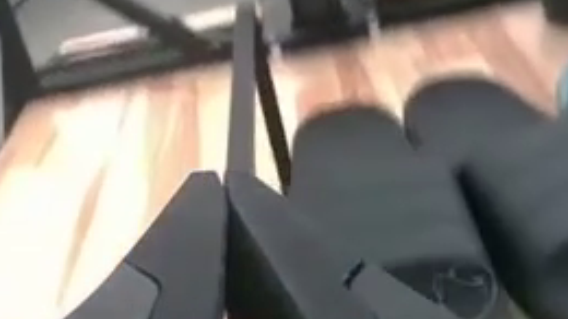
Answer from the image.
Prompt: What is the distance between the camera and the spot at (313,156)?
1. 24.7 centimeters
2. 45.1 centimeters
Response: 2

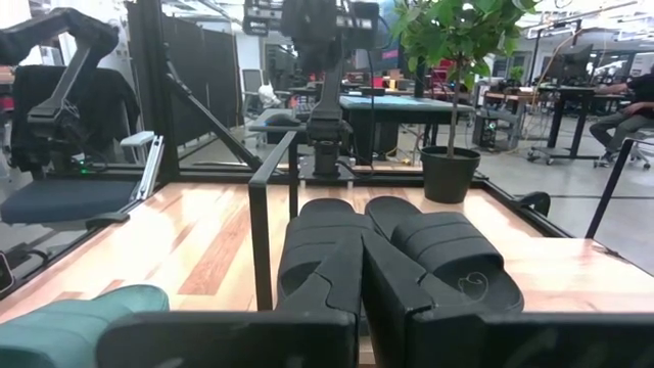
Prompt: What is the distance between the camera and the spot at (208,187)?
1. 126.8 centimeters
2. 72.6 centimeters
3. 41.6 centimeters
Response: 2

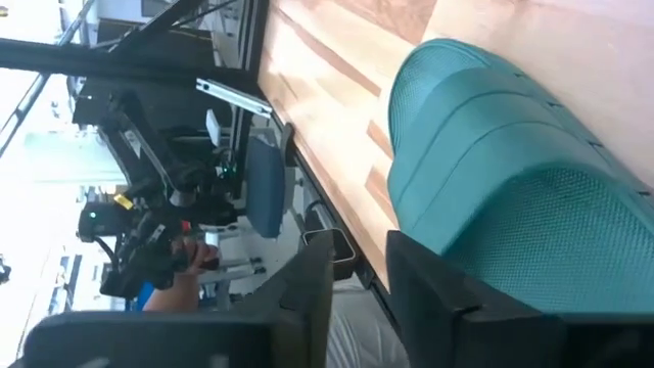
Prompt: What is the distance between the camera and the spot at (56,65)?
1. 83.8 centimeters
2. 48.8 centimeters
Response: 2

